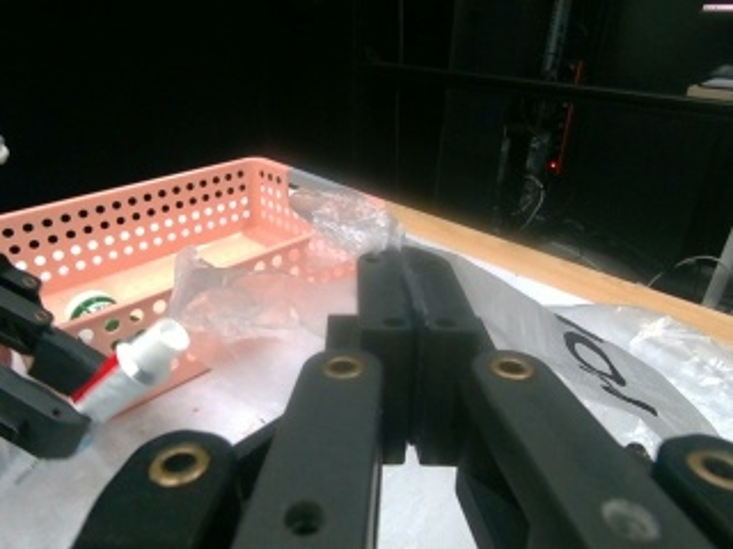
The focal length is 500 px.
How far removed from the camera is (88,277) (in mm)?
463

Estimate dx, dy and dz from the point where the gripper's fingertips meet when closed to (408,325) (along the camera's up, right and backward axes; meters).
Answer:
(-0.002, 0.000, 0.029)

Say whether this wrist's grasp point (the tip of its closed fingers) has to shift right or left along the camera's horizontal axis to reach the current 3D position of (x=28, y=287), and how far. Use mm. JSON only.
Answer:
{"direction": "left", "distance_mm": 159}

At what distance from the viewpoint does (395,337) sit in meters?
0.082

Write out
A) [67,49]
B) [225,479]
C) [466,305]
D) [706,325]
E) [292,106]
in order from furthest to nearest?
[292,106] > [67,49] > [706,325] > [466,305] > [225,479]

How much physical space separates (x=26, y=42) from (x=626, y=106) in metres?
1.177

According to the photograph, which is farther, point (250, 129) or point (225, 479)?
point (250, 129)

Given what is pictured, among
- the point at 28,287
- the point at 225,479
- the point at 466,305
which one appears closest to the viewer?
the point at 225,479

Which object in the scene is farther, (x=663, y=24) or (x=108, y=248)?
(x=663, y=24)

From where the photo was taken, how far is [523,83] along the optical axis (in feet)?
3.616

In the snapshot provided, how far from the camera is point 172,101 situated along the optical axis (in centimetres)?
123.6

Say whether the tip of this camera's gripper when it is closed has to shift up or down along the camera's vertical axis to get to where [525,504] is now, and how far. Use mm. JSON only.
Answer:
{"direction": "down", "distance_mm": 20}

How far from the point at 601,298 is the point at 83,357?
0.417 metres

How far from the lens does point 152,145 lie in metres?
1.229

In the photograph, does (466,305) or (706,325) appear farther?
(706,325)

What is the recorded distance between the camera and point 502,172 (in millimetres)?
1842

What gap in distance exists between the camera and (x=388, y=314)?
8.7cm

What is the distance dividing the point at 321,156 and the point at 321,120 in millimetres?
116

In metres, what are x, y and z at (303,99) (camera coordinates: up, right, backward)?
(0.542, -0.195, -1.536)

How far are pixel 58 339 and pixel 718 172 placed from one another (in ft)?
5.808

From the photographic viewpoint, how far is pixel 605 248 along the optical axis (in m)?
1.836

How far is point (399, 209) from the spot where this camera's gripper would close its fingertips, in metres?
0.569

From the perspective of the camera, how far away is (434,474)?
27.8 cm

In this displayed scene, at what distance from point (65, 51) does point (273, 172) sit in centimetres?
80.4

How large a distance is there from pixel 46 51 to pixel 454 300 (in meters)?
1.207

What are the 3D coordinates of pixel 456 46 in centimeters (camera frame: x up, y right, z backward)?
(63.0, 25.0, -137.4)

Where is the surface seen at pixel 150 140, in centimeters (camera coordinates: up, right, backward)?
(33.2, -53.5, -121.9)
